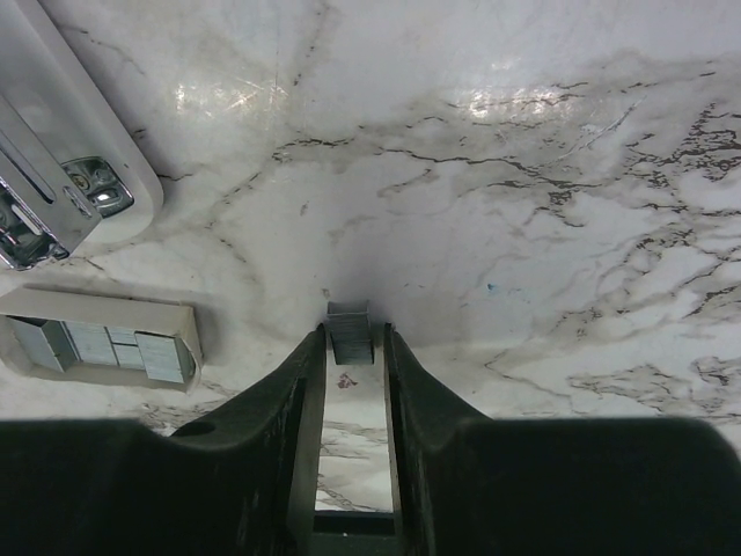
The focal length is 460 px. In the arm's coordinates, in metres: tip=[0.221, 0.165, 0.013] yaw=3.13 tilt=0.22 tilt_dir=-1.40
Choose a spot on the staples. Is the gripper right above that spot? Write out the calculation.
Staples: at (349, 321)
Spot straight below the gripper: (355, 340)
Gap right in the image ≈ -0.001 m
Gap up in the image ≈ 0.011 m
Image right, in the arm's axes = (cos(yaw), sin(yaw)) = (cos(3.13), sin(3.13)) = (-1.000, 0.012)
Image up, in the arm's axes = (-sin(yaw), cos(yaw)) = (-0.012, -1.000)
Move = gap right * image right + gap up * image up = -0.001 * (-1.000, 0.012) + 0.011 * (-0.012, -1.000) = (0.001, -0.011) m
New position = tip + move = (0.221, 0.165) + (0.001, -0.011) = (0.222, 0.154) m
Distance to move = sqrt(0.001^2 + (-0.011)^2) = 0.011 m
Lined up (within 0.02 m)? 0.011 < 0.02, so yes
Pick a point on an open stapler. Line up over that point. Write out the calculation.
Open stapler: at (70, 174)
Spot straight below the gripper: (355, 340)
Gap right in the image ≈ -0.058 m
Gap up in the image ≈ 0.065 m
Image right, in the arm's axes = (cos(yaw), sin(yaw)) = (cos(3.13), sin(3.13)) = (-1.000, 0.012)
Image up, in the arm's axes = (-sin(yaw), cos(yaw)) = (-0.012, -1.000)
Move = gap right * image right + gap up * image up = -0.058 * (-1.000, 0.012) + 0.065 * (-0.012, -1.000) = (0.057, -0.066) m
New position = tip + move = (0.221, 0.165) + (0.057, -0.066) = (0.278, 0.099) m
Distance to move = sqrt(0.057^2 + (-0.066)^2) = 0.087 m
Lined up already (within 0.02 m)? 0.087 >= 0.02, so no
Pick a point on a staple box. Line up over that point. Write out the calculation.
Staple box: at (98, 336)
Spot straight below the gripper: (355, 340)
Gap right in the image ≈ -0.081 m
Gap up in the image ≈ 0.005 m
Image right, in the arm's axes = (cos(yaw), sin(yaw)) = (cos(3.13), sin(3.13)) = (-1.000, 0.012)
Image up, in the arm's axes = (-sin(yaw), cos(yaw)) = (-0.012, -1.000)
Move = gap right * image right + gap up * image up = -0.081 * (-1.000, 0.012) + 0.005 * (-0.012, -1.000) = (0.081, -0.006) m
New position = tip + move = (0.221, 0.165) + (0.081, -0.006) = (0.302, 0.159) m
Distance to move = sqrt(0.081^2 + (-0.006)^2) = 0.081 m
Lined up already (within 0.02 m)? 0.081 >= 0.02, so no
